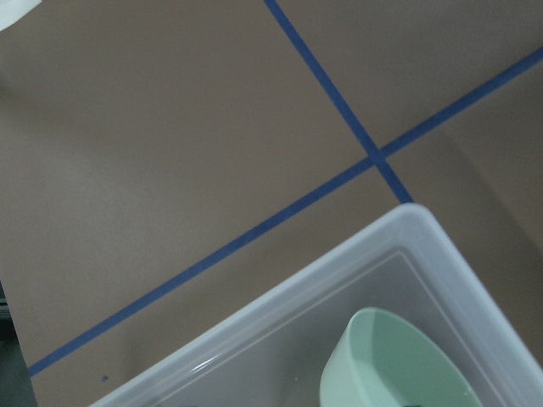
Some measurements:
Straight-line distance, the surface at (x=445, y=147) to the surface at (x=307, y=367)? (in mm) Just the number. 217
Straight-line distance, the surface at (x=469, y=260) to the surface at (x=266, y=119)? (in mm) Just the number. 216
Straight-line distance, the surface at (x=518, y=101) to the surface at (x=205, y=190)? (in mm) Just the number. 283
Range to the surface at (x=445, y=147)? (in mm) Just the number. 332
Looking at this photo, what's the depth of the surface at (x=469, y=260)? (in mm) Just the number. 311
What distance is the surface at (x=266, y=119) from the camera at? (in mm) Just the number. 380
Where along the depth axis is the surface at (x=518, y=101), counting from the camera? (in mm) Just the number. 324
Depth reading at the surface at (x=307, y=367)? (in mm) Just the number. 325
